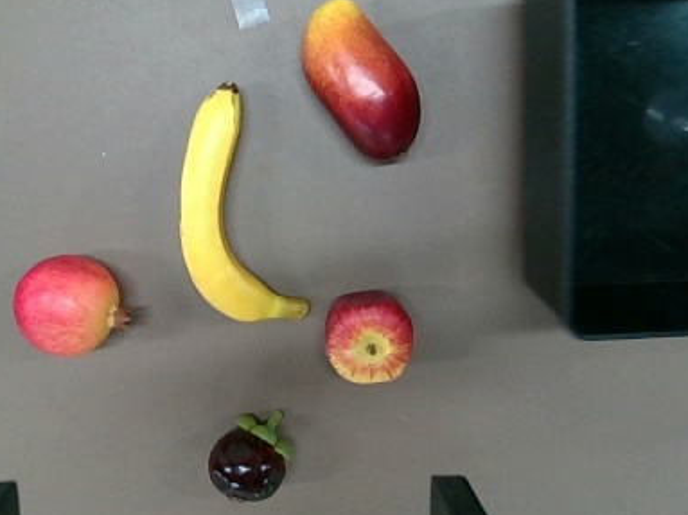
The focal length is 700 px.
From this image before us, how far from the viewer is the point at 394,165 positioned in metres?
0.549

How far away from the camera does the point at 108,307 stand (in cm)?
51.1

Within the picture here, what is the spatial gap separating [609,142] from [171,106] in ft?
1.113

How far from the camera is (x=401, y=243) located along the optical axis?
56.1cm

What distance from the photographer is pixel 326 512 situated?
1.983 ft

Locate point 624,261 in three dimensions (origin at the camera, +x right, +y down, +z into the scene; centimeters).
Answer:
(21.9, 0.2, 57.1)

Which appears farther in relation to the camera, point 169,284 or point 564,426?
point 564,426

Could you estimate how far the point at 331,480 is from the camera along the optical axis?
23.57 inches

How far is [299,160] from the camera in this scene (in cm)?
54.4

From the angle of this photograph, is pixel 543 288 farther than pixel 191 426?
No

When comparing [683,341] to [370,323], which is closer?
[370,323]

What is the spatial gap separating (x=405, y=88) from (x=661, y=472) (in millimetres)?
390

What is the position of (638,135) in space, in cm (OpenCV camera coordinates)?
(22.4, -9.4, 55.3)

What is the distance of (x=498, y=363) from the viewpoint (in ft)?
1.921

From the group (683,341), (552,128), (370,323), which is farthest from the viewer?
(683,341)

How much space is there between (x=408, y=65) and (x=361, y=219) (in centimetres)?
12.4

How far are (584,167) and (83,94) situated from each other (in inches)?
15.51

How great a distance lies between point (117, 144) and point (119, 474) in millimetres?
282

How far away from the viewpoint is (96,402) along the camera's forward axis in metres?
0.574

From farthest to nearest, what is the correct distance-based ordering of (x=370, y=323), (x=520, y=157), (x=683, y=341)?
(x=683, y=341) > (x=520, y=157) > (x=370, y=323)

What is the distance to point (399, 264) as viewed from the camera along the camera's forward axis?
0.564 metres

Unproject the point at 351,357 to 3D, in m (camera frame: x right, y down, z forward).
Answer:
(0.004, 0.073, 0.514)

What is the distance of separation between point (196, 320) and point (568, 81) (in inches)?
12.95
